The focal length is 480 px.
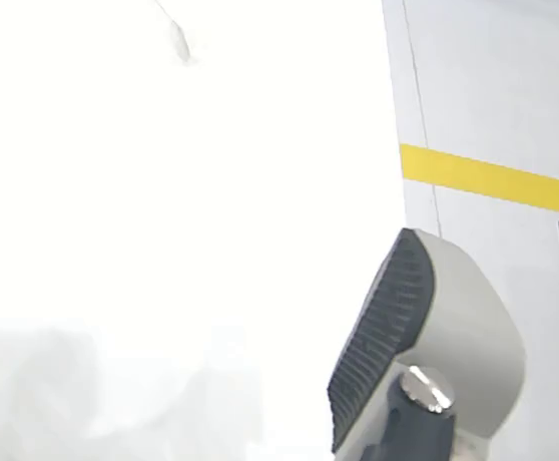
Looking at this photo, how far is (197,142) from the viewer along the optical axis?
240 millimetres

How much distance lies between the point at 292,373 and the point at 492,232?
1.094 m

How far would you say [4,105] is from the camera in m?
0.212

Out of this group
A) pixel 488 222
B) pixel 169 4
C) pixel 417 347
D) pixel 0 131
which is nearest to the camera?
pixel 417 347

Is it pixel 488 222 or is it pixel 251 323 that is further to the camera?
pixel 488 222

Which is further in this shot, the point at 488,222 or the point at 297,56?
the point at 488,222

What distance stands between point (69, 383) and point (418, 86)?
128.9 cm

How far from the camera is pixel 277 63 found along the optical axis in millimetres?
280

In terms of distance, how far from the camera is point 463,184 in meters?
1.235

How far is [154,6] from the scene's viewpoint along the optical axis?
26.9 centimetres

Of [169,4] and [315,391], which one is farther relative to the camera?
[169,4]

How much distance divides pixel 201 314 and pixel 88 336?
0.048 m

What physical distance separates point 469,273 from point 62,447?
151 millimetres

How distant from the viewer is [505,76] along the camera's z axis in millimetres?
1452

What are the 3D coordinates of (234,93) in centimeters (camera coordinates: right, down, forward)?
(-2.4, -7.1, 26.1)

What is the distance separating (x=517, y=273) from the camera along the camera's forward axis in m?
1.169

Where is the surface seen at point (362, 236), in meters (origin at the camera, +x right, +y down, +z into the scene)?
(0.038, 0.005, 0.250)

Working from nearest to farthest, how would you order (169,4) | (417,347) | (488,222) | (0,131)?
(417,347) < (0,131) < (169,4) < (488,222)

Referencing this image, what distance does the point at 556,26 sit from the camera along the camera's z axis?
64.85 inches

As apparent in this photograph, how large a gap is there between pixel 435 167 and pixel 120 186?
1111 millimetres

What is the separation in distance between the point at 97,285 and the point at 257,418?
84mm

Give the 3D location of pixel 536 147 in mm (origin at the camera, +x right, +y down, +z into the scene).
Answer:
(643, -202, 1366)

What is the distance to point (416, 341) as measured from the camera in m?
0.087
